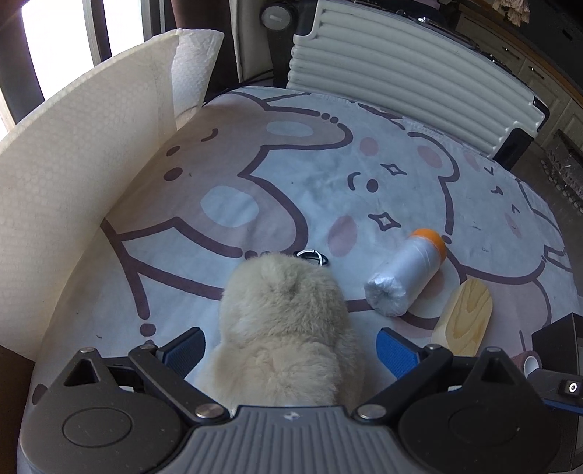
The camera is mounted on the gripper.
From where this photo was taken, how far away is the oval wooden block at column 464, row 318 in millimeters? A rough figure will do. Don't use digits.
Answer:
Two hundred six millimetres.
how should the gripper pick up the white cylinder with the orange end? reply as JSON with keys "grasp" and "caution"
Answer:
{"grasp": "close the fingers across the middle of the white body, at right angles to its long axis", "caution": "it's round and lying on its side, so it may roll if nudged"}
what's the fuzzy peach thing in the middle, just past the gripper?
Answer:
It looks like a plush toy or plush keychain, with a small dark ring at its top.
What's the depth of the cartoon-print cloth at column 291, row 174 in this frame in millimeters? A rough figure will do. Don't use digits.
Answer:
Three hundred thirteen millimetres.
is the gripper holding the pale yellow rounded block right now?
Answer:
No, the block is lying on the printed surface, clear of the gripper's grasp.
